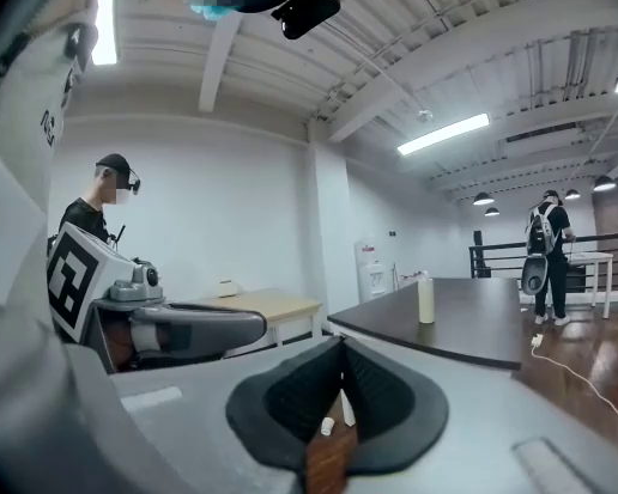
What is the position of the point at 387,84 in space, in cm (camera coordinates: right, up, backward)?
(66.5, 155.8, -125.6)

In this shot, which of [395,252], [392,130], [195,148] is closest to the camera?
[195,148]

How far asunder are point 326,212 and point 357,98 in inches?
52.60

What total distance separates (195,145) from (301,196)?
1.283 metres

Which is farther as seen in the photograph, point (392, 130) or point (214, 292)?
point (392, 130)

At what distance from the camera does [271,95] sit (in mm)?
1713

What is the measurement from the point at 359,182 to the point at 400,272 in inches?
69.87

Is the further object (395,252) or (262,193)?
(395,252)

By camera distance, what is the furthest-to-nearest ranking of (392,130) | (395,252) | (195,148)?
(395,252), (392,130), (195,148)

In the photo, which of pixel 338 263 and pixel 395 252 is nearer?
pixel 338 263

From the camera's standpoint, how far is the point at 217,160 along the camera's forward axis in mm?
1726

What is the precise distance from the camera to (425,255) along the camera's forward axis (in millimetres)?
3524

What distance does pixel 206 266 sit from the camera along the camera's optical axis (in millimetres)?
1639

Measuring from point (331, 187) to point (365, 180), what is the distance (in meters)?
1.013

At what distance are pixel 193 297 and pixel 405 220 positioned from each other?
11.606 feet

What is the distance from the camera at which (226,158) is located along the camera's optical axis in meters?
1.776

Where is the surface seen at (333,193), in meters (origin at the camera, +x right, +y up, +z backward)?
(0.283, 0.648, -2.101)

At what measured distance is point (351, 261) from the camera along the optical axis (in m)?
2.147

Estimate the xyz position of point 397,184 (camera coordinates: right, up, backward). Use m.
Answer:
(1.698, 1.251, -3.173)

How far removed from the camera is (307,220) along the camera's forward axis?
2.191m

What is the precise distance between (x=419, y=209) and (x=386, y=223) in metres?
1.368

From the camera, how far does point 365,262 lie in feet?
7.733

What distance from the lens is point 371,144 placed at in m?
2.663
